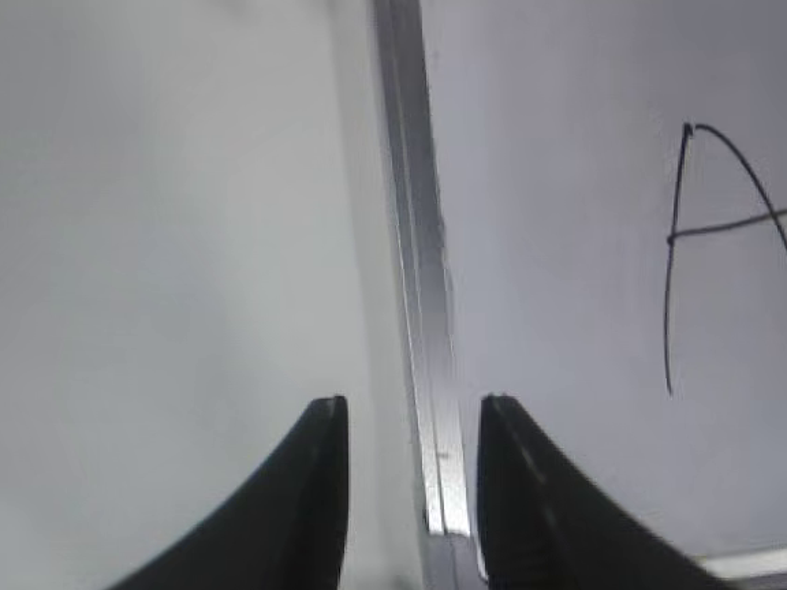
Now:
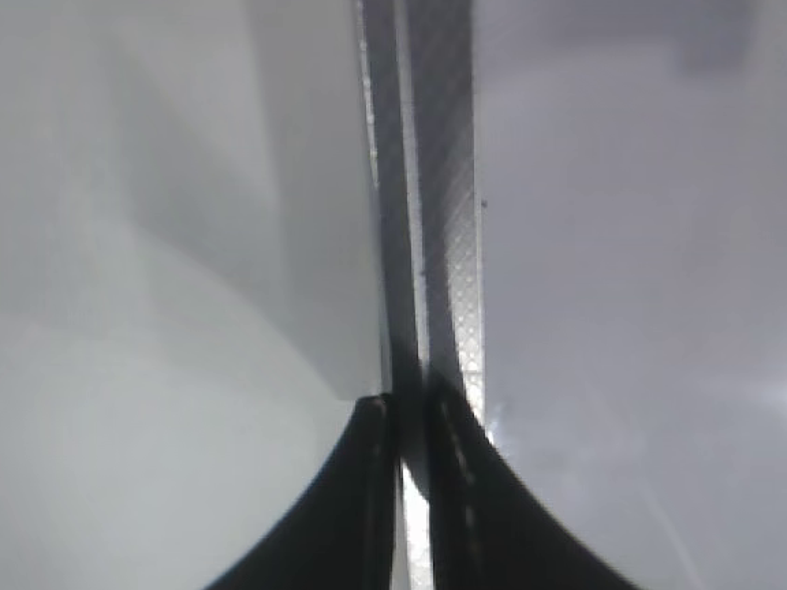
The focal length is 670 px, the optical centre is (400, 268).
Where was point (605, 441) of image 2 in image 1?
[505, 25]
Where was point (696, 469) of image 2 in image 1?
[562, 50]
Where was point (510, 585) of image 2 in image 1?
on the gripper
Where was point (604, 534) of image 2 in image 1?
[512, 103]
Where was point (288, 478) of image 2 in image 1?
[323, 50]
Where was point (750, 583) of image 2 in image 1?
[613, 155]
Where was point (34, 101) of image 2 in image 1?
out of view
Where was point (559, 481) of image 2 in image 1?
[481, 56]
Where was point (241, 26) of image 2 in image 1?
out of view
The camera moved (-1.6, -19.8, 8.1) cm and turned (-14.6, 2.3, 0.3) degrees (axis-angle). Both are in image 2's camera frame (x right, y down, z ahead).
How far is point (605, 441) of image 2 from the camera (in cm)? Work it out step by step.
Match in image 1: (505, 25)
Lens distortion: small
Corrected for the turn = (505, 25) rotated by (14.6, -2.3, -0.3) degrees = (488, -191)
Parallax in y = -191 - 441 = -632 px
Pixels from centre = -191 - 268 = -459 px
Depth = (focal length * move down - pixels from centre * move ahead) / parallax = (670 * (-19.8) - (-459) * 8.1) / (-632) = (-13266 - (-3717.9)) / (-632) = -9548.1 / (-632) = 15.1 cm
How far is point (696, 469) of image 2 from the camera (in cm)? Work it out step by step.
Match in image 1: (562, 50)
Lens distortion: small
Corrected for the turn = (562, 50) rotated by (14.6, -2.3, -0.3) degrees = (551, -158)
Parallax in y = -158 - 469 = -627 px
Pixels from centre = -158 - 268 = -426 px
Depth = (focal length * move down - pixels from centre * move ahead) / parallax = (670 * (-19.8) - (-426) * 8.1) / (-627) = (-13266 - (-3450.6)) / (-627) = -9815.4 / (-627) = 15.7 cm
